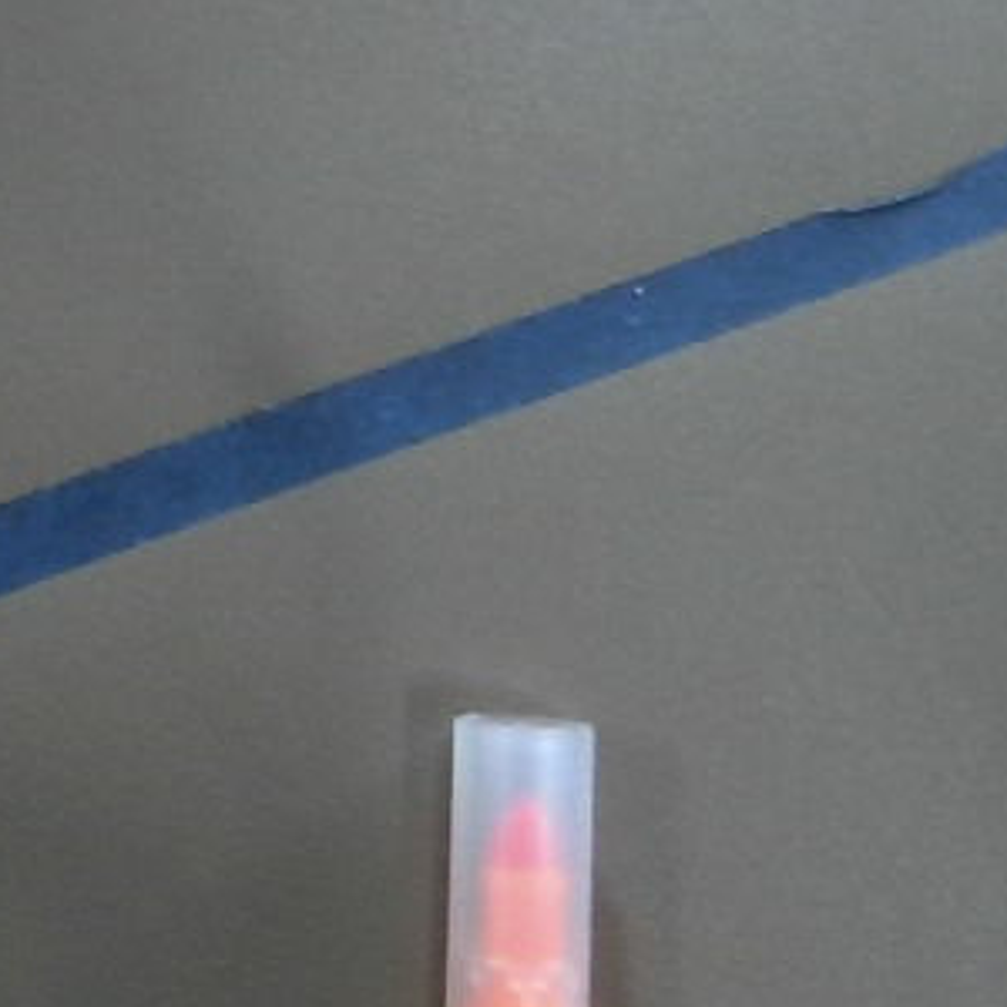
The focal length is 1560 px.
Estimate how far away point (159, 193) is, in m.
0.190
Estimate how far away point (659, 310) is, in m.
0.191
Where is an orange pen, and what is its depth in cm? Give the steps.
Pixel: (521, 773)
Opposite edges: (451, 904), (589, 907)
Span in the image = √((589 - 451)² + (907 - 904)²) = 138 px
Real span ≈ 1.5 cm
Depth = focal length · real span / span in the image = 1560 · 1.5 / 138 = 17.0 cm
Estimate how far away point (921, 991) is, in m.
0.178
